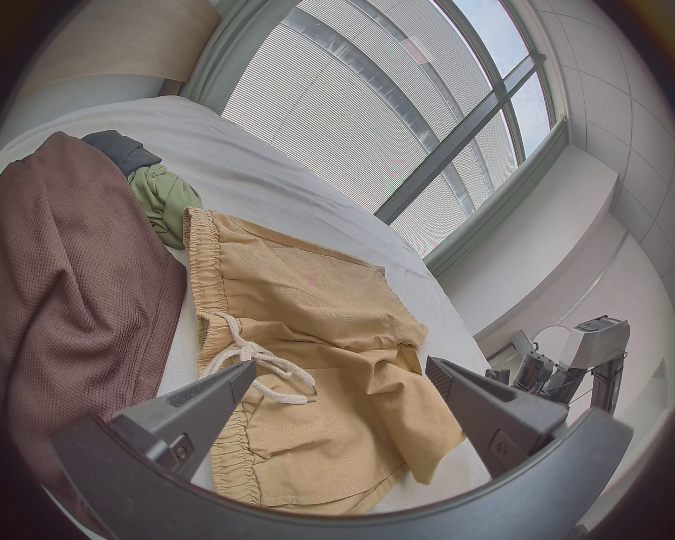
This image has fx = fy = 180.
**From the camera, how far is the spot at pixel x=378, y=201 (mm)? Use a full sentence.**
From the lens, the spot at pixel x=378, y=201 is about 1417 mm away.

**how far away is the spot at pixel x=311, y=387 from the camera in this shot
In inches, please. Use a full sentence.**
In this image, the depth of the spot at pixel x=311, y=387 is roughly 6.2 in.

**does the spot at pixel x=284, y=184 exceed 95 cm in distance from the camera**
no

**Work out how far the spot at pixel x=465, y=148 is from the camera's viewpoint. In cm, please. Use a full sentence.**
Along the camera's viewing axis, the spot at pixel x=465, y=148 is 108.5 cm out.

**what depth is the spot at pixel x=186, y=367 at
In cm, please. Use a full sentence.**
The z-distance from the camera to the spot at pixel x=186, y=367 is 11.2 cm.

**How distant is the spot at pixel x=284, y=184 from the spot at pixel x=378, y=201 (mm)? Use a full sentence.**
The spot at pixel x=378, y=201 and the spot at pixel x=284, y=184 are 1081 mm apart.

